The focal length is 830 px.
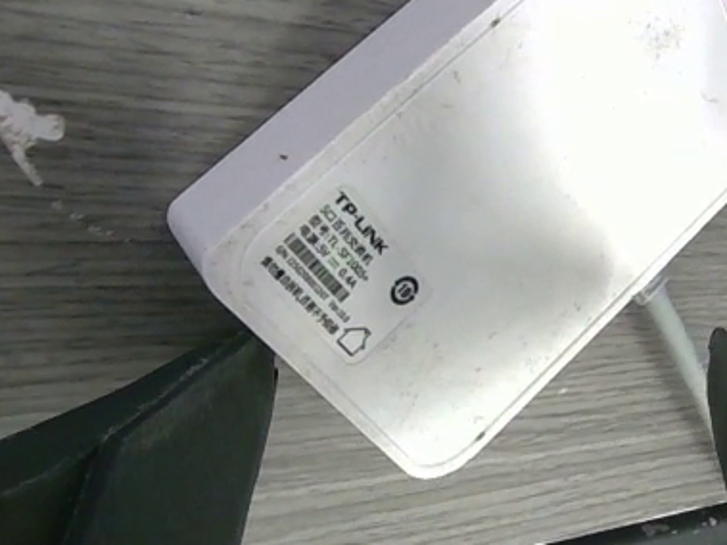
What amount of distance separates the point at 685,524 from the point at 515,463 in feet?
0.275

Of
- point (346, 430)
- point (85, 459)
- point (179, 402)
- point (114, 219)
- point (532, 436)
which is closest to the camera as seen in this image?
point (85, 459)

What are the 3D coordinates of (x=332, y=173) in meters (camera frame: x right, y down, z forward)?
(-0.004, -0.015, 0.125)

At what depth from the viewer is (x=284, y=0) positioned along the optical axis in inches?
5.26

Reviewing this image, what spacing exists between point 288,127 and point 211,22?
0.019m

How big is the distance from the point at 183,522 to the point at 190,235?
0.134ft

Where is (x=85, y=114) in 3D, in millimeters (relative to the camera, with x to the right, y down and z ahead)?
(-40, -23, 129)

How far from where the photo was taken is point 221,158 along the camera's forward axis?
140 millimetres

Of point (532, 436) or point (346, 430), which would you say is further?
point (532, 436)

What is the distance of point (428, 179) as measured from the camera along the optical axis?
13.1 cm

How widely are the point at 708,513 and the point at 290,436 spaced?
0.504ft

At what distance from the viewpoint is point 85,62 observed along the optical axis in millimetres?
126

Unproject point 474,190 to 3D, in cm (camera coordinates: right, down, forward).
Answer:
(1.8, -1.3, 13.4)

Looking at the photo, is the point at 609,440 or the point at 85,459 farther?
the point at 609,440

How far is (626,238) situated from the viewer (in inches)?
5.82

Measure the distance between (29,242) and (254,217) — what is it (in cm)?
3.6

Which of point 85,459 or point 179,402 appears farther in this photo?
point 179,402

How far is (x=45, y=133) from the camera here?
0.128 metres

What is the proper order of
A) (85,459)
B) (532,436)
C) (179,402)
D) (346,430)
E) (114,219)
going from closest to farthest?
1. (85,459)
2. (179,402)
3. (114,219)
4. (346,430)
5. (532,436)

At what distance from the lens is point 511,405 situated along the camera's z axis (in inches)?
5.99

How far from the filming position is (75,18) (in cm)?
12.4

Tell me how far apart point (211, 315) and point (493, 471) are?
0.275 feet

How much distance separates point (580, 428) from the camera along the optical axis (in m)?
0.205
